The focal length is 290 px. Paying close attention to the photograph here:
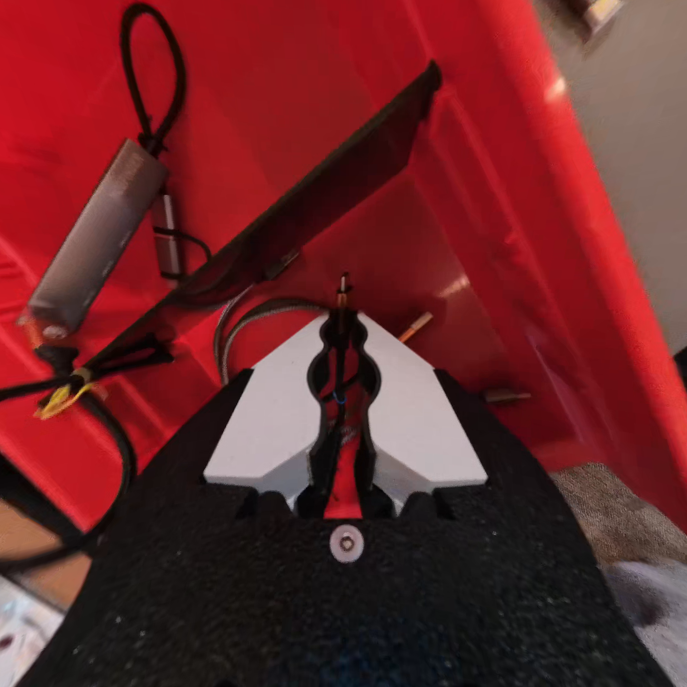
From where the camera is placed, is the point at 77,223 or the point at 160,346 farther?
the point at 160,346

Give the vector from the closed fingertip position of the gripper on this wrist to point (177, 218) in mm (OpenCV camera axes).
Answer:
(-100, -60, 21)

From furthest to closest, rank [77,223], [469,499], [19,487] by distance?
[19,487]
[77,223]
[469,499]

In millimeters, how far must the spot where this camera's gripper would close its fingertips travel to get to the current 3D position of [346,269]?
30

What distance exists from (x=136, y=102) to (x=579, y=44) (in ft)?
0.67

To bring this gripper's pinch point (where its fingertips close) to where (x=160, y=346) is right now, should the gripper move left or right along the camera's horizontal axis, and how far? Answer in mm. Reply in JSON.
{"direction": "left", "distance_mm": 112}

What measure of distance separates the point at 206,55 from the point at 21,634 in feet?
1.55

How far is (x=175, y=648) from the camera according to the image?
0.04 metres

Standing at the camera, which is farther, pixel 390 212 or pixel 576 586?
pixel 390 212

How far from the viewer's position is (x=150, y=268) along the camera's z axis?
0.19 m

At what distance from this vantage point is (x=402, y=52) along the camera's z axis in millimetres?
80

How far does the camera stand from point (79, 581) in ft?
0.85

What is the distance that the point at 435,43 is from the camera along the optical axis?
2.52 inches

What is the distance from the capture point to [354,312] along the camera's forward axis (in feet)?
0.45

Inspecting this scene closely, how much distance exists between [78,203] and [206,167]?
0.09 metres

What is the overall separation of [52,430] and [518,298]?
8.27 inches

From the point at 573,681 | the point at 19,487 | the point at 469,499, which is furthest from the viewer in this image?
the point at 19,487

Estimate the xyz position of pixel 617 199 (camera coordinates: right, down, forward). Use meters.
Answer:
(0.123, -0.065, 0.130)

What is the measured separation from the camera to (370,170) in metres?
0.10

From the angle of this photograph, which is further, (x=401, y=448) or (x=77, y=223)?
(x=77, y=223)

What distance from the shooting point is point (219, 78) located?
14.4 cm

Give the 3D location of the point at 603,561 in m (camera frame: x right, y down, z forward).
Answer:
(0.908, 0.759, 1.005)

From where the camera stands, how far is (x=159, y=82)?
5.93 inches

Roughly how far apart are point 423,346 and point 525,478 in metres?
0.11

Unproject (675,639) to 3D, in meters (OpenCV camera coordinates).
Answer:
(0.186, 0.166, 0.162)

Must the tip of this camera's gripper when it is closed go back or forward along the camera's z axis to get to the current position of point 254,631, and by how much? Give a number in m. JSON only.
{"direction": "back", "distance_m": 0.112}

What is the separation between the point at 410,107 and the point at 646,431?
10.0cm
